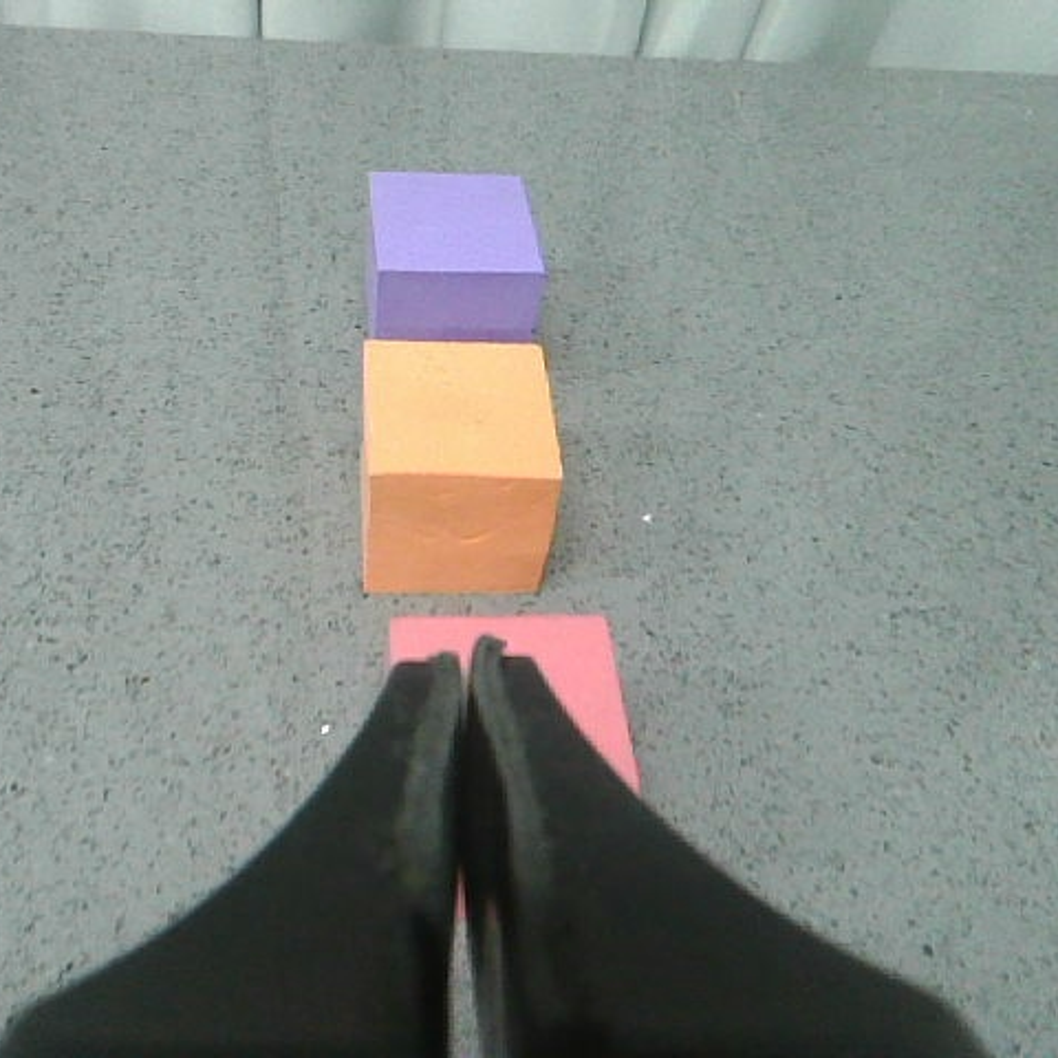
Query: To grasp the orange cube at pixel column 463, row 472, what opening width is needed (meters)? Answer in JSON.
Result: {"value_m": 0.06}
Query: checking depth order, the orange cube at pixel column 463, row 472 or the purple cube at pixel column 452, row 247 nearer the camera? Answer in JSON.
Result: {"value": "orange cube"}
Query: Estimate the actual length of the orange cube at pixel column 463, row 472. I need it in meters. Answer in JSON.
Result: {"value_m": 0.08}
